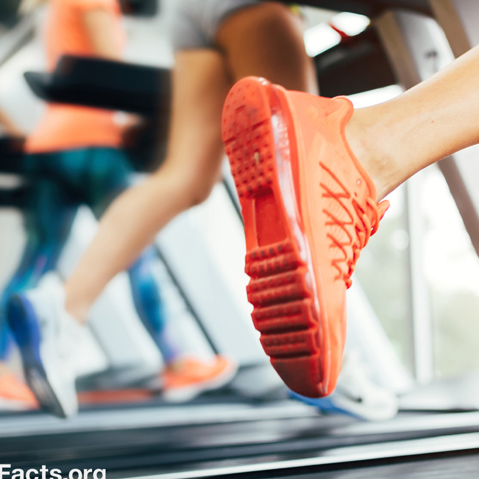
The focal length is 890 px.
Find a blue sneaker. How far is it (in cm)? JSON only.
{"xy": [49, 344], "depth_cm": 127.8}
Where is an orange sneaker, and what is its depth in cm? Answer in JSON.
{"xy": [297, 223], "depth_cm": 84.2}
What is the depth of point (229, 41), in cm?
127.8
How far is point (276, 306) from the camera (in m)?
0.841
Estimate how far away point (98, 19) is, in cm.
187.7
